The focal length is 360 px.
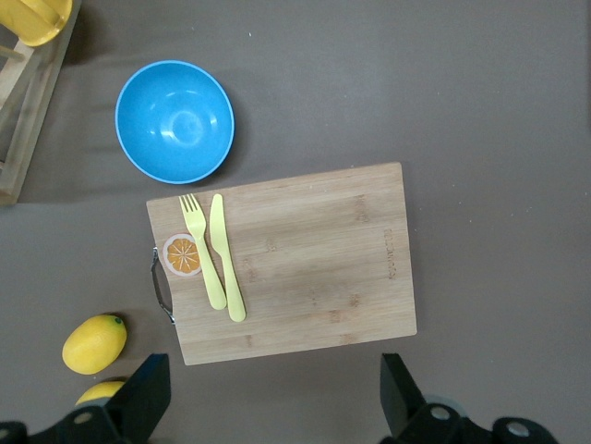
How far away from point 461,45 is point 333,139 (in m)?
0.192

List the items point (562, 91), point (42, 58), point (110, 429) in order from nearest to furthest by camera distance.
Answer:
point (110, 429)
point (42, 58)
point (562, 91)

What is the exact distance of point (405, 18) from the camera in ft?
1.414

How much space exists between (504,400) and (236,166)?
1.686ft

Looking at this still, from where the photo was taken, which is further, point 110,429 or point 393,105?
point 393,105

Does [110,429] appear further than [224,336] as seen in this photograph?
No

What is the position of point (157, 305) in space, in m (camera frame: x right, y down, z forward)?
(-0.198, 0.112, 0.500)

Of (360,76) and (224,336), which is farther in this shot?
(224,336)

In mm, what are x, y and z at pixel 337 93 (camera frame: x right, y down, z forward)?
(49, -165, 447)

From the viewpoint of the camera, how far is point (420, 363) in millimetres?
515

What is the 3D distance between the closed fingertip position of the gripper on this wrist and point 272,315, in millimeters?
331

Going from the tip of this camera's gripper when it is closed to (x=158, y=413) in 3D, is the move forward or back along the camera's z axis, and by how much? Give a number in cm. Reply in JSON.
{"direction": "back", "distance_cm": 2.4}

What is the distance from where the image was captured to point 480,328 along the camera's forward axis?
50.5 cm

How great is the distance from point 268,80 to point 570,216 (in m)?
0.436

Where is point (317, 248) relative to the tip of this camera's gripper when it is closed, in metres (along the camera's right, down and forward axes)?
(0.035, -0.033, 0.306)

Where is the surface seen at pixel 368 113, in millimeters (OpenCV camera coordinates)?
(89, -142, 452)

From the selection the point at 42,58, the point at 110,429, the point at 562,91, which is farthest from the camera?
the point at 562,91

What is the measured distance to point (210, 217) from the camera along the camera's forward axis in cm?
46.1

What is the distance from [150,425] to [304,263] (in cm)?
34.9

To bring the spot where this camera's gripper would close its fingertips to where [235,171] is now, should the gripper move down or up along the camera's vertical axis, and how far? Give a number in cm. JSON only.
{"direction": "up", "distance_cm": 13.3}

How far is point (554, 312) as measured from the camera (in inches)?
19.65

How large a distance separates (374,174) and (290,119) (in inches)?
4.99

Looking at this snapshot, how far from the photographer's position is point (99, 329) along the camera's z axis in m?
0.462

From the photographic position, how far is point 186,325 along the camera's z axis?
0.491 metres

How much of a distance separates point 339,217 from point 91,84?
0.354 meters

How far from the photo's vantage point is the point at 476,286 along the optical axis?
0.493 meters

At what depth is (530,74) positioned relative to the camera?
442mm
